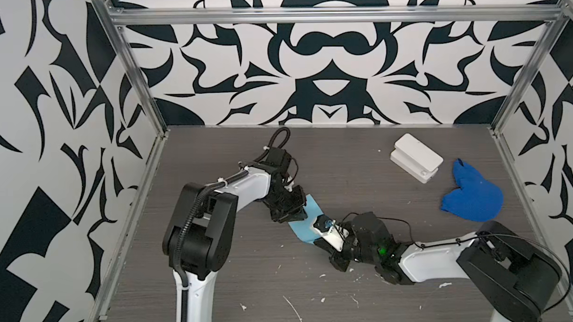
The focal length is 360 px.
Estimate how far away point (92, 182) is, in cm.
91.7
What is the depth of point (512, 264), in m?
0.531
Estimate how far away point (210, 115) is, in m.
1.257
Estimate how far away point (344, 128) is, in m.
1.288
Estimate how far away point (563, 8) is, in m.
0.934
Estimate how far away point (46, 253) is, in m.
0.751
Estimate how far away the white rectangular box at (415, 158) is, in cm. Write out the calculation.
Real span ≈ 15.8 cm
Edges: (393, 143), (437, 172)
Apparent span = √((437 − 393)² + (172 − 143)²) = 53 px
Depth = focal length × real span / apparent span = 360 × 15.8 / 53 = 107.3 cm
